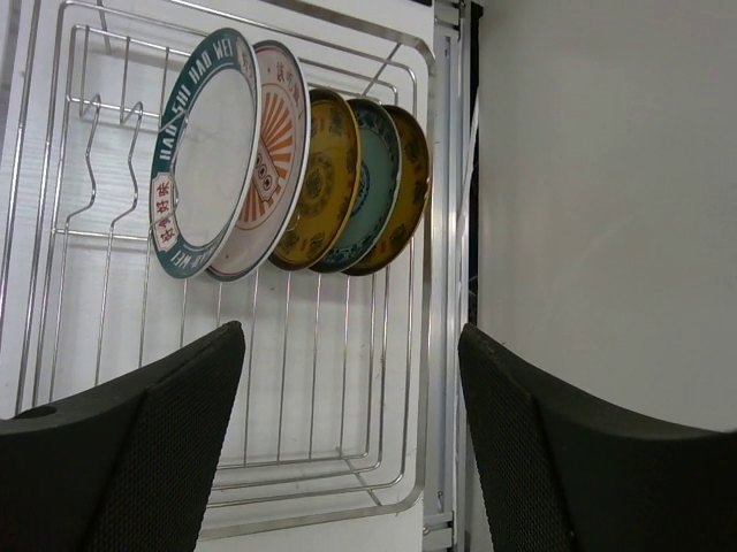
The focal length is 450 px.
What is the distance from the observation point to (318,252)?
1.151ft

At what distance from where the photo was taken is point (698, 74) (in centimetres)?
33.9

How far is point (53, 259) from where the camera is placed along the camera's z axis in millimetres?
369

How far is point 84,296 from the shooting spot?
376 millimetres

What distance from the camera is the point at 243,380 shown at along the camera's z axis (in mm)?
423

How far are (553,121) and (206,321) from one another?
407 mm

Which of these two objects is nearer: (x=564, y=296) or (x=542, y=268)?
(x=564, y=296)

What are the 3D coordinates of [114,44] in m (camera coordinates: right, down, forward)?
(-0.225, -0.212, 0.395)

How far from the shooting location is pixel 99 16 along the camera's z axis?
1.288ft

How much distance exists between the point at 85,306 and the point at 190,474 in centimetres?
33.6

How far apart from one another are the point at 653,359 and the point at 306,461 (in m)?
0.321

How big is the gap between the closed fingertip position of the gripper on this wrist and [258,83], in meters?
0.203

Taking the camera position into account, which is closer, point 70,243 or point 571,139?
point 70,243

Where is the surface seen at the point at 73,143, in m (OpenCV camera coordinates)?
(-0.251, -0.119, 0.379)

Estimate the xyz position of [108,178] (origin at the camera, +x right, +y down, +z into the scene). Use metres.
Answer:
(-0.226, -0.090, 0.388)

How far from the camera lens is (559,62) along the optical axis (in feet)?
1.550

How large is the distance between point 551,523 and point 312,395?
1.276 ft

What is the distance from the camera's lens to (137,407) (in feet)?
0.267

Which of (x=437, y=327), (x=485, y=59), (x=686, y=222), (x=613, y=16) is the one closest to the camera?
(x=686, y=222)

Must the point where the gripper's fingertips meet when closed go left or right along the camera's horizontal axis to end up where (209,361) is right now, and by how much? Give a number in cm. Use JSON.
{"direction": "left", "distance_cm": 3.5}

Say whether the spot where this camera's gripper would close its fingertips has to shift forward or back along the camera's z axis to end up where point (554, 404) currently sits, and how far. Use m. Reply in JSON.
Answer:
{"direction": "back", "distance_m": 0.067}

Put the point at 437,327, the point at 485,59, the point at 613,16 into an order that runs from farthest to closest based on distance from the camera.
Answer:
the point at 485,59 > the point at 437,327 > the point at 613,16

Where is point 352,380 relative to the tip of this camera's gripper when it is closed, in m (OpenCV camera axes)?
(-0.010, 0.084, 0.316)

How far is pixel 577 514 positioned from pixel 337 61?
49.6 centimetres

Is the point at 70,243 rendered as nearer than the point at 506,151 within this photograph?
Yes

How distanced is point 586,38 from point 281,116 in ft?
1.069

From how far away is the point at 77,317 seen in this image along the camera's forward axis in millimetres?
374
